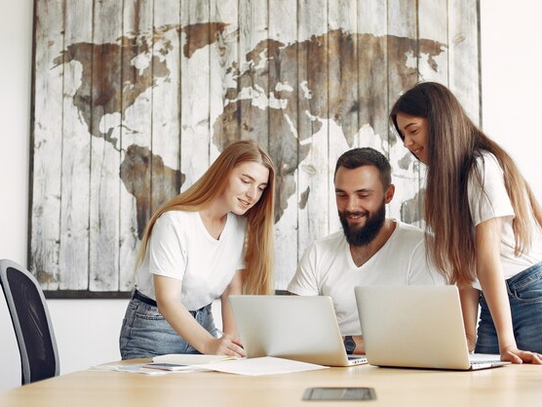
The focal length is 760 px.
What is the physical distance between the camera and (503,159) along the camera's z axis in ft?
6.80

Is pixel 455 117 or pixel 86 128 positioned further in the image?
pixel 86 128

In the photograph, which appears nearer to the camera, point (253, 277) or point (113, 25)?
point (253, 277)

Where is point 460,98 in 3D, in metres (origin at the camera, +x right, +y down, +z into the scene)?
(0.80, -0.45, 3.22)

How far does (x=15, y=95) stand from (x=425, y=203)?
6.75ft

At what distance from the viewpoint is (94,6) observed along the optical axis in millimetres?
3375

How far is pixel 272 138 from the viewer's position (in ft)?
10.7

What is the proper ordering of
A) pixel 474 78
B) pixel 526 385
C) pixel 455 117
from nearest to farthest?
pixel 526 385 → pixel 455 117 → pixel 474 78

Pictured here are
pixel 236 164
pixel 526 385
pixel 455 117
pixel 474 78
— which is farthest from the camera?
pixel 474 78

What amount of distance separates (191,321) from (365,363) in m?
0.60

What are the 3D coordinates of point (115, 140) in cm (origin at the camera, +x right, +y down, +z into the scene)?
(-67, -27, 332)

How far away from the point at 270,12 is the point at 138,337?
1.56 metres

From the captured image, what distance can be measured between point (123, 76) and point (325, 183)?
3.29 feet

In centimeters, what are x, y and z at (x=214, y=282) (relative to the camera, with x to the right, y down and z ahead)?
(-19, 26, 252)

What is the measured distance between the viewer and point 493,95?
3231 mm

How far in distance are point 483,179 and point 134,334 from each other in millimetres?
1228

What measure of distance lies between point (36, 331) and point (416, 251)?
1.22m

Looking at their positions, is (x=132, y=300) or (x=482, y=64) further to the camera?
(x=482, y=64)

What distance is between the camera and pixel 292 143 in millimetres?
3249

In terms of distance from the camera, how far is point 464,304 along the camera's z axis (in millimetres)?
2239

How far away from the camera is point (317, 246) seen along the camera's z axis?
258 centimetres

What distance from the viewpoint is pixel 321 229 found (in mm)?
3200

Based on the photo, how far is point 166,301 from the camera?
2.32 meters
